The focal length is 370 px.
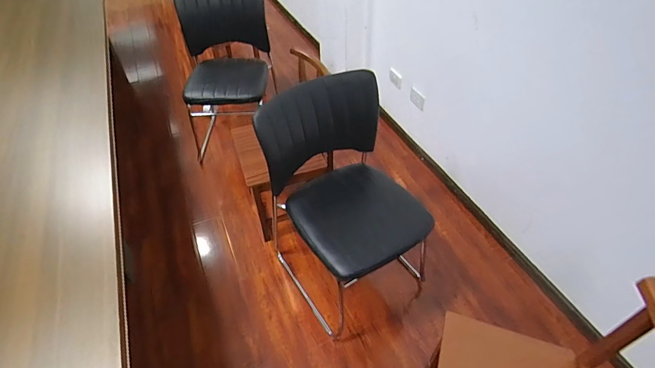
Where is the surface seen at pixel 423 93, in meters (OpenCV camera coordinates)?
(0.471, -0.443, 1.821)

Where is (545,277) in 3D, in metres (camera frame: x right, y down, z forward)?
(0.847, 0.361, 1.443)

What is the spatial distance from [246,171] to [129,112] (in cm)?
135.9

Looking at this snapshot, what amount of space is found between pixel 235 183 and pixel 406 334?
1124 mm

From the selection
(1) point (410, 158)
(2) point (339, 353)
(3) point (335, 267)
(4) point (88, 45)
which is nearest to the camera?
(3) point (335, 267)

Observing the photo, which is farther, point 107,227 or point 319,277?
point 319,277

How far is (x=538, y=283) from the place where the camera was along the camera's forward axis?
1453mm

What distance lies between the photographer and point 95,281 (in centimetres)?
79.5

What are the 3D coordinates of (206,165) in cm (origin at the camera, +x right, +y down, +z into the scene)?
(-63.8, -9.5, 196.2)

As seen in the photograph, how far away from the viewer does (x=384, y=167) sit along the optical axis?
6.933ft

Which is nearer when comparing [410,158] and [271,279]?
[271,279]

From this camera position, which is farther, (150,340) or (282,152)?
(150,340)

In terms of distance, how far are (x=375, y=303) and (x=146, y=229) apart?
106.7cm

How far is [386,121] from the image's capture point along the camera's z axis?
213.9cm

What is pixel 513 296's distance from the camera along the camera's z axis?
4.806 ft

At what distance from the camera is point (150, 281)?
1.606 meters

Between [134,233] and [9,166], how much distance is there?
674mm

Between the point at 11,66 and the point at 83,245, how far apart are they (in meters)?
1.022

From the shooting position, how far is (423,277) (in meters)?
1.488

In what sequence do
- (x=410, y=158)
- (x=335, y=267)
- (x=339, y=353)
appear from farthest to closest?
(x=410, y=158) > (x=339, y=353) > (x=335, y=267)

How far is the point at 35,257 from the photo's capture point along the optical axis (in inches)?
33.43

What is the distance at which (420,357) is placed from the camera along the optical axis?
131.3cm

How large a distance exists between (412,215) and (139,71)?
7.225ft
